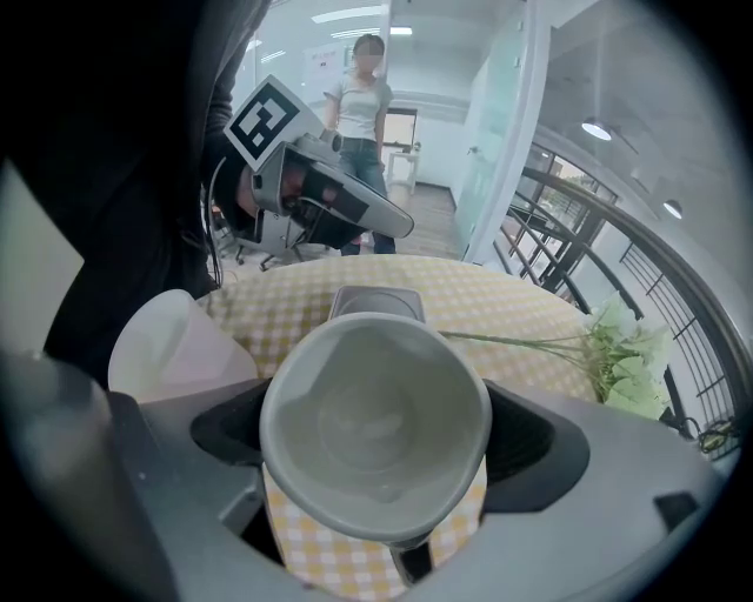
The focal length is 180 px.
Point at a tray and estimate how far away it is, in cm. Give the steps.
Position in the image: (378, 305)
Edge pixels: (334, 302), (422, 305)
Span in pixels = √((422 − 334)² + (305 − 302)²) = 88 px
True span ≈ 9.1 cm
Distance = focal length × true span / span in pixels = 180 × 9.1 / 88 = 18.6 cm
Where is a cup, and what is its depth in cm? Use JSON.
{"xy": [374, 422], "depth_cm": 9.5}
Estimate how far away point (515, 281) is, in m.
0.245
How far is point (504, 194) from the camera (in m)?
1.005
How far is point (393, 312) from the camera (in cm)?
17.1
